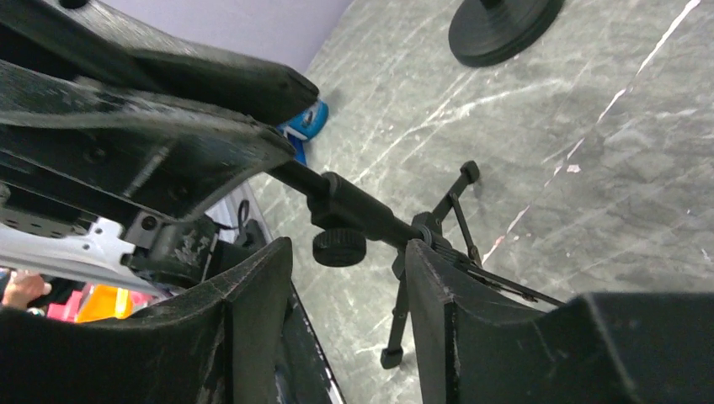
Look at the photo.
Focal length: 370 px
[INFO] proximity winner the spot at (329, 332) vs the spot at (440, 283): spot at (440, 283)
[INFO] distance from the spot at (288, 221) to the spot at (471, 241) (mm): 283
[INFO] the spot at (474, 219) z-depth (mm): 287
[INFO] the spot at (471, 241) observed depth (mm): 271
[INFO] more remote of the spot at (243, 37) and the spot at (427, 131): spot at (243, 37)
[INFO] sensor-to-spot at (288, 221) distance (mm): 489
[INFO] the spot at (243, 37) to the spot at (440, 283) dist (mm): 624
